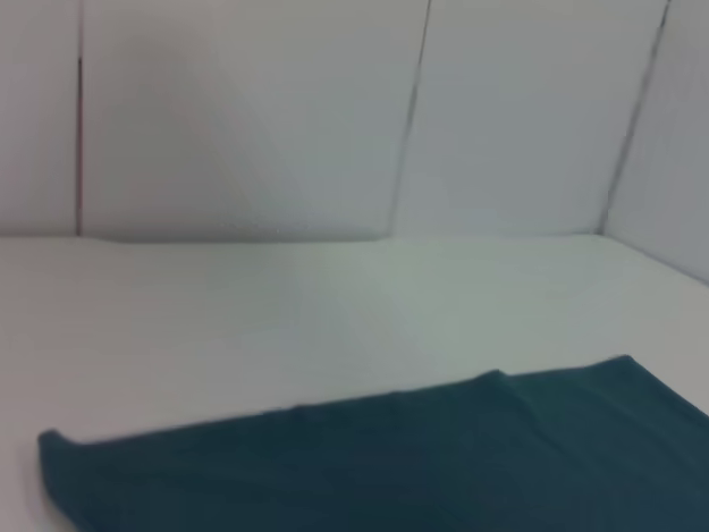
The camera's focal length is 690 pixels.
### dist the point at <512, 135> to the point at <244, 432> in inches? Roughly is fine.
approx. 25 in

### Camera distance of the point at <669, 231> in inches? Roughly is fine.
approx. 39 in

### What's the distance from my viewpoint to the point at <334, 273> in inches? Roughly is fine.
approx. 31 in

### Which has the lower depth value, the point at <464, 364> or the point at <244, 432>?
the point at <244, 432>

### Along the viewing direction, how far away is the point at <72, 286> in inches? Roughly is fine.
approx. 26 in

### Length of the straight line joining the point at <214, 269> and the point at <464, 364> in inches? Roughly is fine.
approx. 11 in

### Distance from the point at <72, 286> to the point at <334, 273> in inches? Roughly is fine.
approx. 11 in

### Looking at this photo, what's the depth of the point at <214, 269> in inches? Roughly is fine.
approx. 29 in

